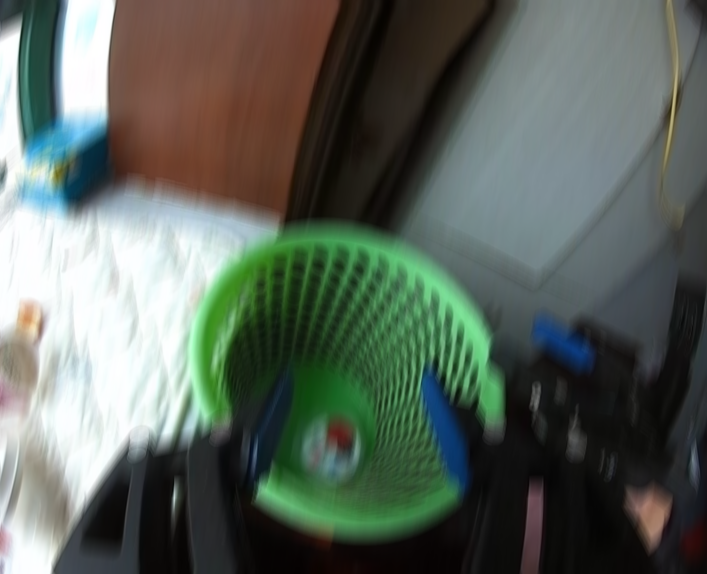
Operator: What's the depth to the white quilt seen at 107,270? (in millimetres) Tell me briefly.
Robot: I'd say 241 mm.
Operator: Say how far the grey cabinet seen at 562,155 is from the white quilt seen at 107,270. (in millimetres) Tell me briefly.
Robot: 718 mm or so.
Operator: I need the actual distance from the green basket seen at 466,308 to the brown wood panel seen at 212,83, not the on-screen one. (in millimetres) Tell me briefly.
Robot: I get 364 mm.
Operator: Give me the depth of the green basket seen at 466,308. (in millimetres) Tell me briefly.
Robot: I'd estimate 291 mm.
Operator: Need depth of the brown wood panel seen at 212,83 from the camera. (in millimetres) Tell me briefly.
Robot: Its depth is about 232 mm.
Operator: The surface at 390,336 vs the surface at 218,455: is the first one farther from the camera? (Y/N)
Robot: Y
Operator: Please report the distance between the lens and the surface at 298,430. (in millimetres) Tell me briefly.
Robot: The camera is 361 mm from the surface at 298,430.
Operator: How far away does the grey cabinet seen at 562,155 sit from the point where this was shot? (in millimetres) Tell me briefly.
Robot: 408 mm.
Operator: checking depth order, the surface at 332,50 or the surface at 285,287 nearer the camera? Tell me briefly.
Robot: The surface at 332,50.
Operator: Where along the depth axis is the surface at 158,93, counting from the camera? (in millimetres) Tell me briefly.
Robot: 234 mm.
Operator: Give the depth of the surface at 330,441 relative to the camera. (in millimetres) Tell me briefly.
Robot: About 332 mm from the camera.
